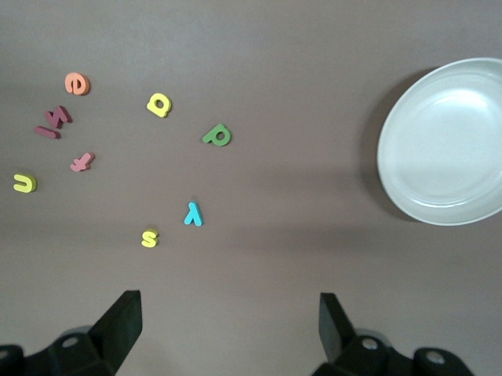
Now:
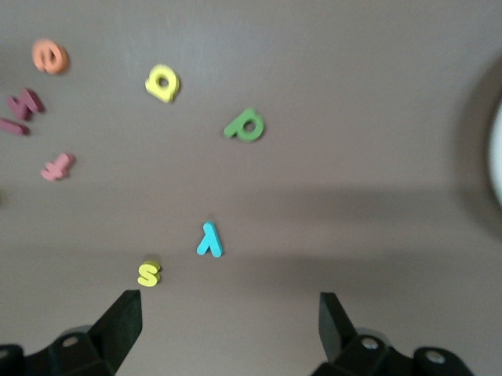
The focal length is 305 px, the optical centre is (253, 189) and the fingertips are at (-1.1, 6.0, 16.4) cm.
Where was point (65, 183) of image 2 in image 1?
[87, 173]
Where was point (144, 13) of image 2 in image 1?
[146, 56]
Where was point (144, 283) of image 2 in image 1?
[146, 244]
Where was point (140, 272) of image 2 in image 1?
[143, 237]
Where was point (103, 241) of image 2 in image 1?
[115, 215]
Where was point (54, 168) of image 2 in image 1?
[80, 162]
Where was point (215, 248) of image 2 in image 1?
[197, 219]
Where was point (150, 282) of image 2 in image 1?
[150, 244]
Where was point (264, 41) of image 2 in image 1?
[231, 77]
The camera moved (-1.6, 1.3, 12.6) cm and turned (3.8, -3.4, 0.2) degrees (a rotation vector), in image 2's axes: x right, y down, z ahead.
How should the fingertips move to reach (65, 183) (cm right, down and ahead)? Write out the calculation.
Same point in image 1: (87, 173)
Lens distortion: small
With the camera's turn undone = (87, 173) rotated by (-3.8, 3.4, -0.2) degrees = (110, 194)
Disparity in x = 110 - 65 = 45 px
Pixels from centre = 110 - 253 = -143 px
Depth = (focal length * move right - pixels from centre * move ahead) / disparity = (305 * (-1.6) - (-143) * 12.6) / 45 = (-488 - (-1801.8)) / 45 = 1313.8 / 45 = 29.2 cm
Right of the camera ≈ -18.2 cm
Down from the camera ≈ -0.5 cm
Offset = (right, down, depth) - fingertips = (-18.2, -0.5, 29.2) - (-1.1, 6.0, 16.4) = (-17.1, -6.5, 12.8) cm
Between the fingers? no
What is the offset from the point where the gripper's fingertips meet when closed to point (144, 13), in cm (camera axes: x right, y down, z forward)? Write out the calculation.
Same point in image 1: (146, 56)
Lens distortion: small
With the camera's turn undone = (146, 56) rotated by (-3.8, 3.4, -0.2) degrees = (168, 82)
Disparity in y = 82 - 13 = 69 px
Pixels from centre = 82 - 189 = -107 px
Depth = (focal length * move down - pixels from centre * move ahead) / disparity = (305 * 1.3 - (-107) * 12.6) / 69 = (396.5 - (-1348.2)) / 69 = 1744.7 / 69 = 25.3 cm
Right of the camera ≈ -9.1 cm
Down from the camera ≈ -14.8 cm
Offset = (right, down, depth) - fingertips = (-9.1, -14.8, 25.3) - (-1.1, 6.0, 16.4) = (-8.0, -20.8, 8.9) cm
Between the fingers? no
